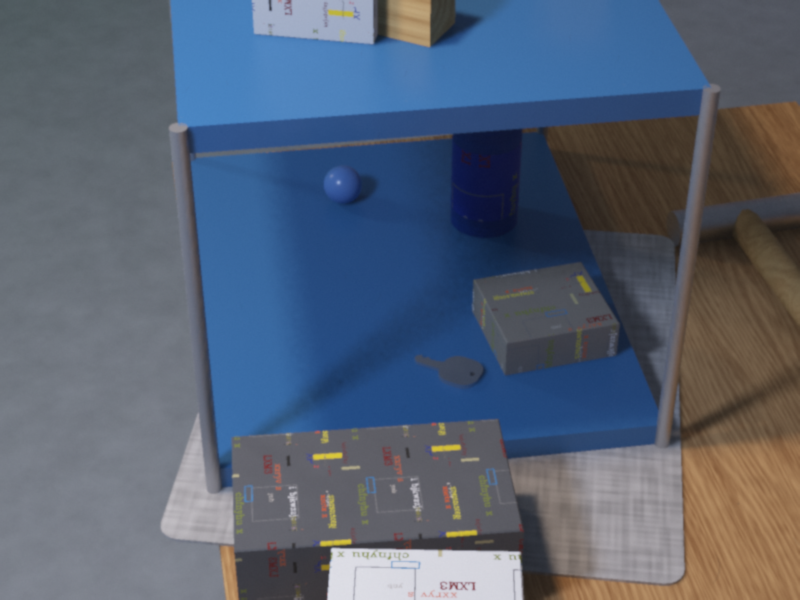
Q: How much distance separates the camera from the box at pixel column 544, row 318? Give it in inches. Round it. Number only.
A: 41
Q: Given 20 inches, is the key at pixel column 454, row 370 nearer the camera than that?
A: no
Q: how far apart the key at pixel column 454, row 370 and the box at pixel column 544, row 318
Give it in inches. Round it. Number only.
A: 3
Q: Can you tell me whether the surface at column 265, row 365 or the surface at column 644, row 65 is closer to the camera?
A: surface at column 644, row 65
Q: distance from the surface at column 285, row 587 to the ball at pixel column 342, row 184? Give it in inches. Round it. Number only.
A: 16
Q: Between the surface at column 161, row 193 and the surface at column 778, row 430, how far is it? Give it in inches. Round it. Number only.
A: 74
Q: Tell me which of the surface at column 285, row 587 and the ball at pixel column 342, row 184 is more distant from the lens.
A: ball at pixel column 342, row 184
